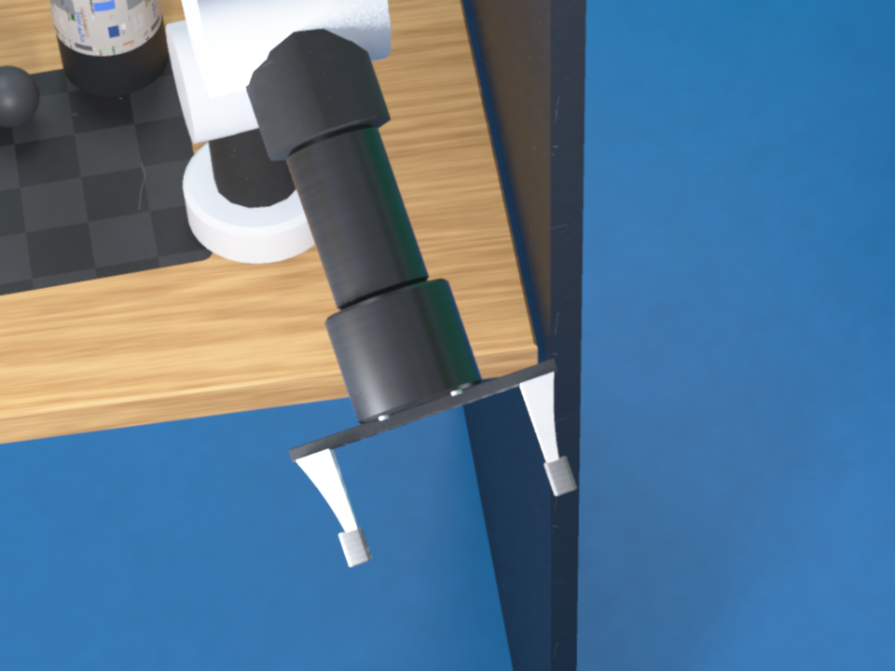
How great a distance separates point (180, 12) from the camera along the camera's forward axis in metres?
1.851

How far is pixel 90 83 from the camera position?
179.1 centimetres

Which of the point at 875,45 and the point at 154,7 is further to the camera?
the point at 875,45

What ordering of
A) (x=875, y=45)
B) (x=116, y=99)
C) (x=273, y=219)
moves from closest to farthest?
(x=273, y=219) < (x=116, y=99) < (x=875, y=45)

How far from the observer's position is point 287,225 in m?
1.671

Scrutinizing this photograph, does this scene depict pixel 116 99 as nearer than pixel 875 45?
Yes

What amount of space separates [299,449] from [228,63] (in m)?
0.176

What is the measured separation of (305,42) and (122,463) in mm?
1385

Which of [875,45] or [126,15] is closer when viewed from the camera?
[126,15]

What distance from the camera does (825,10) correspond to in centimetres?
284.2

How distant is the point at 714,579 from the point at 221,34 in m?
1.338

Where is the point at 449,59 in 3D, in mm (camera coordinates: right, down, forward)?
(2, -196, 1812)

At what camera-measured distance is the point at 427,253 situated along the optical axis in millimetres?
1696

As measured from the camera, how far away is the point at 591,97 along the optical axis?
276.8cm

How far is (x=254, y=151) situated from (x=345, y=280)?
509 millimetres

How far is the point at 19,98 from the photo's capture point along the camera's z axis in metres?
1.752

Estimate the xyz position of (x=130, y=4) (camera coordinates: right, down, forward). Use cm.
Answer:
(-21.7, -22.6, 174.0)

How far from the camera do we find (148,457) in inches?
97.59

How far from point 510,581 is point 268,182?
2.138 ft

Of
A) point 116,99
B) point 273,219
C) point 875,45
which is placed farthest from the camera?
point 875,45

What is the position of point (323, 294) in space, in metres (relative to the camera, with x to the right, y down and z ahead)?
(-0.081, -0.027, 1.677)

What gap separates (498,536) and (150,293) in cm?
67.2

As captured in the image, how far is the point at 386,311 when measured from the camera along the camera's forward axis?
112.9 centimetres
